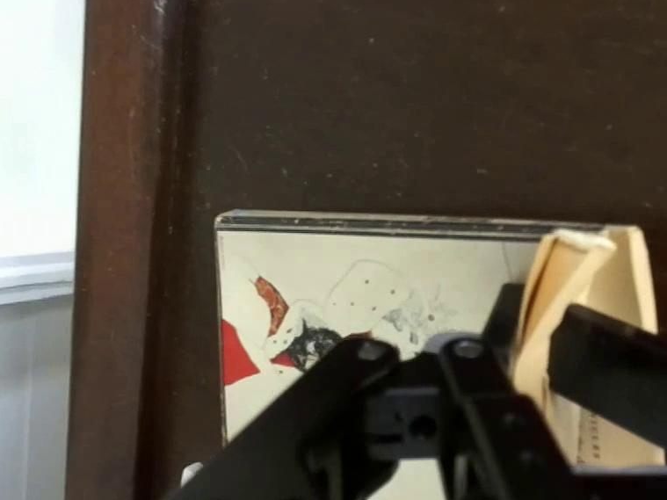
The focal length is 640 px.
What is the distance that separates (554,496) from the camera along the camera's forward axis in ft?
0.254

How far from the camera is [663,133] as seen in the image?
0.169 metres

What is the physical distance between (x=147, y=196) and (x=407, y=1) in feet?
0.502

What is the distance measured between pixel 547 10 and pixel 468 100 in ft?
0.120

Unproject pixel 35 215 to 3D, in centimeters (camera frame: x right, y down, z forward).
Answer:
(-59.1, -6.9, 138.0)

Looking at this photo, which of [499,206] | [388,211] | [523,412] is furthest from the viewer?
[388,211]

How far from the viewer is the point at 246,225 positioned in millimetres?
235

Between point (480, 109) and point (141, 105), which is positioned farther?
point (141, 105)

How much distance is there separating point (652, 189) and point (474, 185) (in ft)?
0.186

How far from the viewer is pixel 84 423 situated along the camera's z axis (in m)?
0.330

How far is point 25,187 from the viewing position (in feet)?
4.434

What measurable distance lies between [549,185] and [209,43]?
6.68 inches

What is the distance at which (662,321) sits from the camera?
6.81 inches

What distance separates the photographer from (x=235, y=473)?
3.69 inches

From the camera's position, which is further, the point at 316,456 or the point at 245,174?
the point at 245,174

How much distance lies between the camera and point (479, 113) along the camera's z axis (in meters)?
0.206

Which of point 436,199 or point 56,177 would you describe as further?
point 56,177

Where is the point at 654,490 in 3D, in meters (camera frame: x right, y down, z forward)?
(0.045, 0.034, 0.087)

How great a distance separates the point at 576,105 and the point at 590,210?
3.1cm

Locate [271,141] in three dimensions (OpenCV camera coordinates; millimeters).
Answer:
(-25, -45, 270)

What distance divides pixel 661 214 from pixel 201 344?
0.214 m

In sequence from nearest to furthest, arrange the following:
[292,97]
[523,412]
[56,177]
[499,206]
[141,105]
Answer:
[523,412]
[499,206]
[292,97]
[141,105]
[56,177]

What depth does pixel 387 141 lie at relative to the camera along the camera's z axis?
0.231 m
